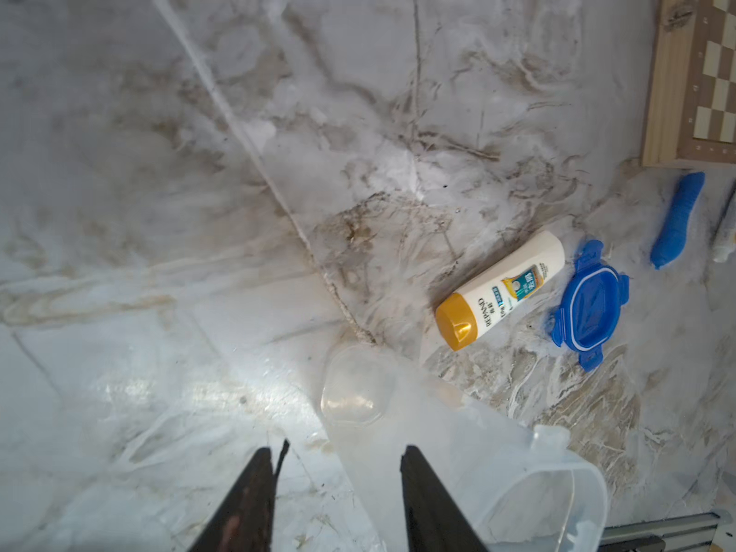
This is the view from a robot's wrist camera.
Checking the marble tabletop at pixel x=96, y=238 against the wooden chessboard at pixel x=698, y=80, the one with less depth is the marble tabletop.
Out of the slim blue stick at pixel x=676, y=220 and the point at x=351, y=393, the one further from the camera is the slim blue stick at pixel x=676, y=220.
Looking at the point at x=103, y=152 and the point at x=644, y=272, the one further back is the point at x=644, y=272.
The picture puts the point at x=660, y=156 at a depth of thirty-three centimetres.
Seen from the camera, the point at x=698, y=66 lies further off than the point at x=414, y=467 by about twenty-three centimetres.
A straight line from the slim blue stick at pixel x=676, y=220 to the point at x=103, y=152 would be fifty-two centimetres long.
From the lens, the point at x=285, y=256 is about nineteen centimetres away.
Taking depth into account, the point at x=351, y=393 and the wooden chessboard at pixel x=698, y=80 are forty-one centimetres apart.
